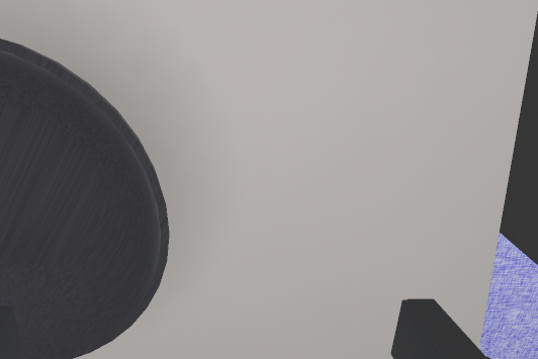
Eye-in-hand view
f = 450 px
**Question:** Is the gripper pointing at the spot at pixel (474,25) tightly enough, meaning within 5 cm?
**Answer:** no

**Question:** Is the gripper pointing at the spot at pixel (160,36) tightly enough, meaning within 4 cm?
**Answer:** no

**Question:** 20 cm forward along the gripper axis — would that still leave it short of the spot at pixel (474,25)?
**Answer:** no

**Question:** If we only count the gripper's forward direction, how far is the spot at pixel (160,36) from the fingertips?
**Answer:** It's 6.8 cm.

